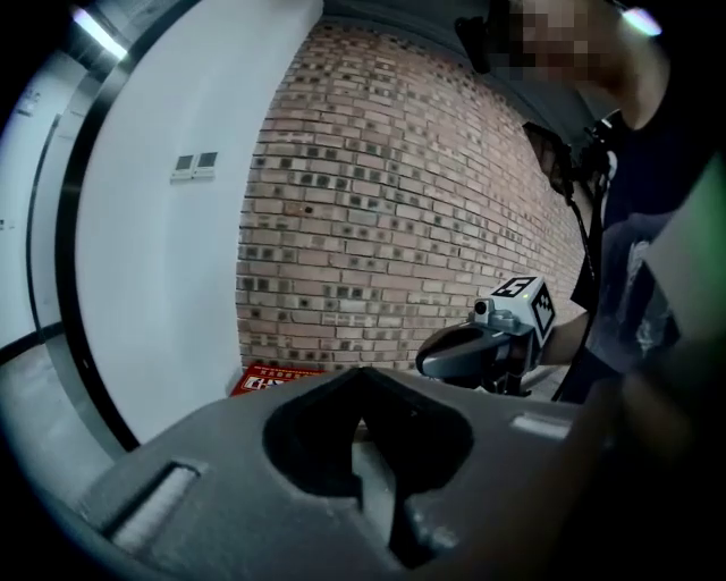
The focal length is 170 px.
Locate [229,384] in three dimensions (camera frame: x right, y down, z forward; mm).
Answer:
(-570, 416, 546)

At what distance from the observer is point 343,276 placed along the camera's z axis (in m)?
0.680

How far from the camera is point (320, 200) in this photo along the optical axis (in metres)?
0.608

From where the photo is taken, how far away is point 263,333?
64.7 centimetres

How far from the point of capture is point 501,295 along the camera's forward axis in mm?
206

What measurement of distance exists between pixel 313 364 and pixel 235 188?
0.790 meters

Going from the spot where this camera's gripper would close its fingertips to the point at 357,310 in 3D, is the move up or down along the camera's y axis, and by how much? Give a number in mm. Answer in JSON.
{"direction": "down", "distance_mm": 52}

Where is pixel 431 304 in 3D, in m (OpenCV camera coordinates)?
(0.325, 0.093, 0.798)

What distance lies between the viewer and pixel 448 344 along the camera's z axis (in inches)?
8.04

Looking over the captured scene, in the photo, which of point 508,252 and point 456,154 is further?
point 508,252

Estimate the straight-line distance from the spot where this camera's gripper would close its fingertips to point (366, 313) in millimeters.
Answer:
625

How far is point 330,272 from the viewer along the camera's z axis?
0.667 metres

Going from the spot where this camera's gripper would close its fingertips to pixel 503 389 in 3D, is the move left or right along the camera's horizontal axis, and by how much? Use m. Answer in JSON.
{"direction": "right", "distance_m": 0.175}

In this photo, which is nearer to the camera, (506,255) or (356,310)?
(356,310)

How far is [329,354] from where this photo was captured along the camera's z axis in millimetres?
728

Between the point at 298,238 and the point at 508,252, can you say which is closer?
the point at 298,238

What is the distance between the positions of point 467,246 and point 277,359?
3.510 feet

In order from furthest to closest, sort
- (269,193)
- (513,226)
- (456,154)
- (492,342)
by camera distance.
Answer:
(513,226) → (456,154) → (269,193) → (492,342)

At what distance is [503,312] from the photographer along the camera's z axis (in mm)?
191

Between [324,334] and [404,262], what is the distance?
463 mm

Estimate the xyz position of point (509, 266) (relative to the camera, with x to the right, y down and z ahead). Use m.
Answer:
(0.922, -0.125, 0.892)

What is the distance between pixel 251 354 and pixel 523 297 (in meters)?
0.907

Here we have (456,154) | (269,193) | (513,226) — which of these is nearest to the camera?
(269,193)

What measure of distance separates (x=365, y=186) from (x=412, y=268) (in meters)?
0.400

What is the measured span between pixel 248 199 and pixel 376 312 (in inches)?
27.65

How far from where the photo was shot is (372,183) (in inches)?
25.06

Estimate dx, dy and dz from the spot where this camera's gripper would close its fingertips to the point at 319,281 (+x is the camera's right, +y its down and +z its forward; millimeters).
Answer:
(-190, -68, 553)
